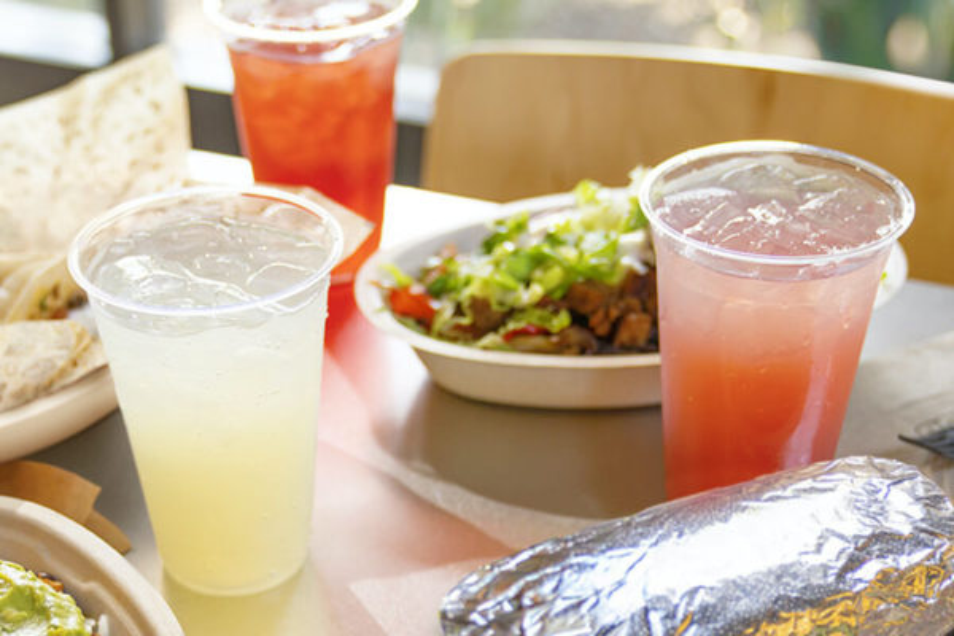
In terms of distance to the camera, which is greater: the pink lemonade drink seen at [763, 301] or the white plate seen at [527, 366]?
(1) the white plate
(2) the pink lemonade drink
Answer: (1)
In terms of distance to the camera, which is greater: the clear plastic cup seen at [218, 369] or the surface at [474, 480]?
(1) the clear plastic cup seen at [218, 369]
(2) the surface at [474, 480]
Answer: (2)
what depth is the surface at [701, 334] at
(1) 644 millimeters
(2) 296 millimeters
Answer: (1)
